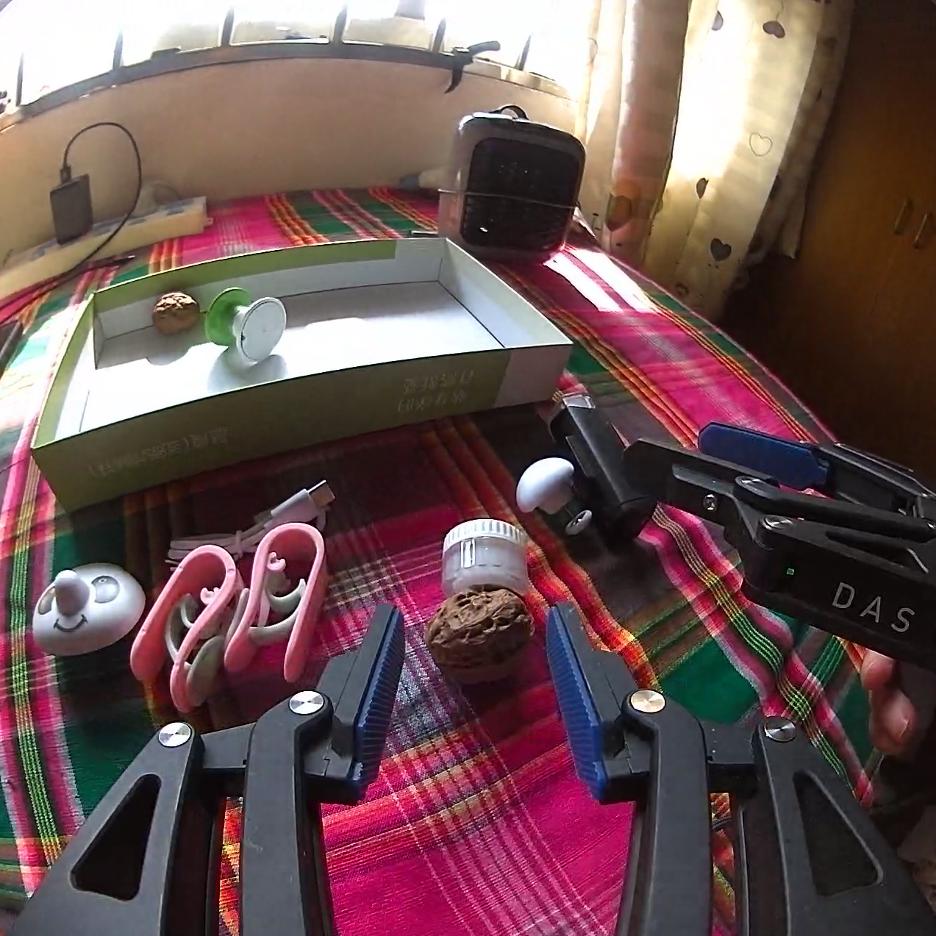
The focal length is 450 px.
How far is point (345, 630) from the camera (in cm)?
13.5
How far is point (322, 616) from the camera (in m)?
0.136
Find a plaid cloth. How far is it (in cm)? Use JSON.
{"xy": [476, 844], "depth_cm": 10.0}
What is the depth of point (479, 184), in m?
0.294
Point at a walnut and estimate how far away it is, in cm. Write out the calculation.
Pixel: (481, 631)
Opposite edges: (427, 642), (532, 627)
Apparent size = √((532 - 427)² + (642 - 627)²) = 106 px
True size ≈ 2.9 cm
Distance = focal length × true size / apparent size = 450 × 2.9 / 106 = 12.3 cm
